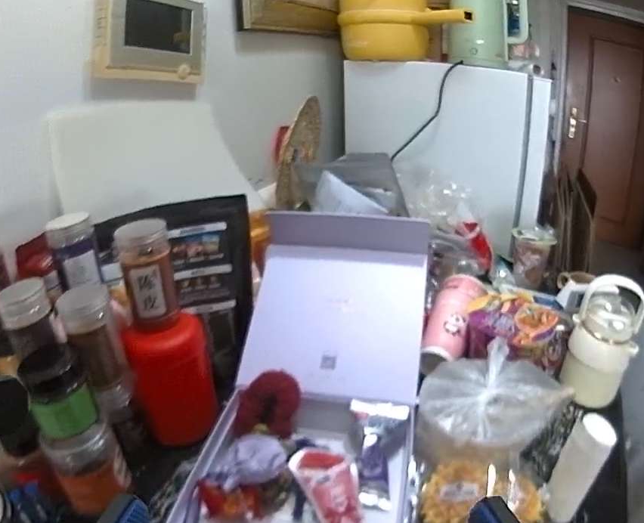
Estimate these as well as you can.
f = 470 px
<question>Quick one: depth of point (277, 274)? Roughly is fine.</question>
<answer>Approx. 0.64 m</answer>
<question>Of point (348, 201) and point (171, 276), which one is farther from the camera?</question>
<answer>Point (348, 201)</answer>
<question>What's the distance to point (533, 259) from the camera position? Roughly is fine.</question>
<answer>Approx. 0.86 m</answer>
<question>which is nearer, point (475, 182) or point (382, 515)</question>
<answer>Point (382, 515)</answer>
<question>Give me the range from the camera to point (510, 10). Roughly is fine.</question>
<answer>Approx. 0.96 m</answer>
